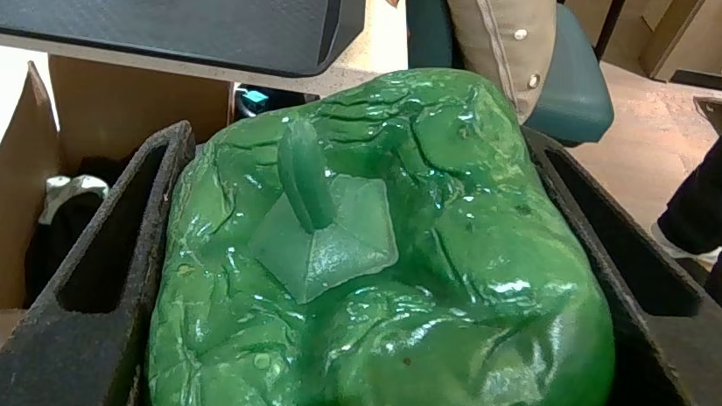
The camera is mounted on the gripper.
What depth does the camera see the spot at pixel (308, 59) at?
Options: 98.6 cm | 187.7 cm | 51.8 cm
51.8 cm
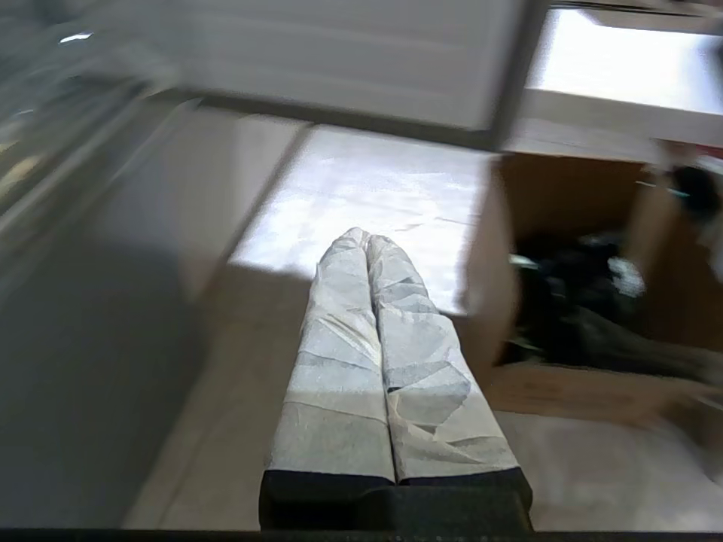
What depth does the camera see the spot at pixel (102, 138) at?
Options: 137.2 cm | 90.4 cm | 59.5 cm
59.5 cm
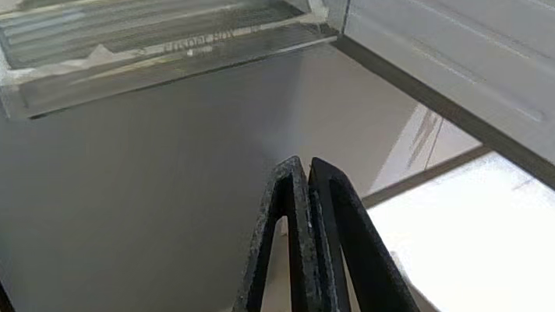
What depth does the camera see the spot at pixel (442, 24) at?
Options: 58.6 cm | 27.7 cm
58.6 cm
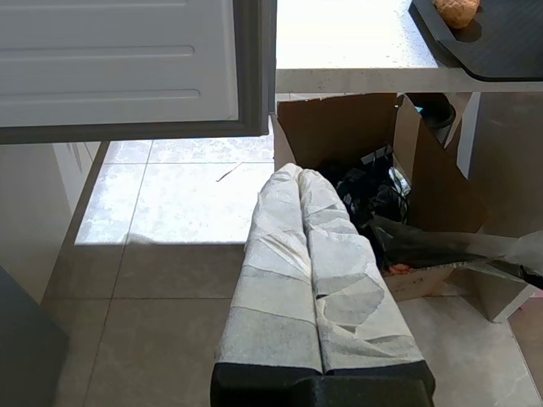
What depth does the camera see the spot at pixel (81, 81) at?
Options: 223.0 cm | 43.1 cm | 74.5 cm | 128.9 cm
43.1 cm
